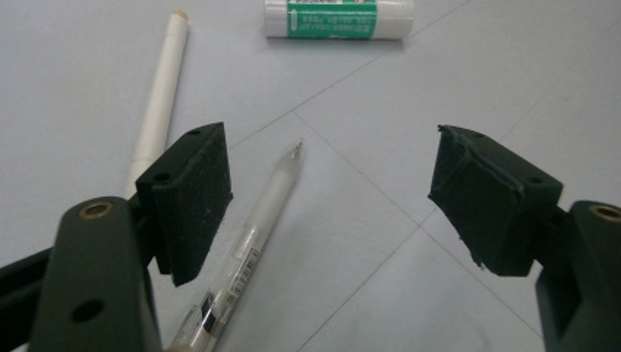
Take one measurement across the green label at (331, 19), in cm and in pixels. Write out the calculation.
Actual size ≈ 5.6 cm
Endpoints: (287, 19), (375, 19)
Apparent size = 375 − 287 = 88 px
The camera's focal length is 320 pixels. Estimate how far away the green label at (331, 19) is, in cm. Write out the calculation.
Depth = focal length × actual size / apparent size = 320 × 5.6 / 88 = 20.4 cm
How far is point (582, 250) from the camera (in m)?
0.061
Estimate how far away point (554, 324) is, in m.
0.065
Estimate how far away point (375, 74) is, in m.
0.202
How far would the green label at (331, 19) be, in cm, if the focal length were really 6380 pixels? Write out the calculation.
Depth = focal length × actual size / apparent size = 6380 × 5.6 / 88 = 406.0 cm
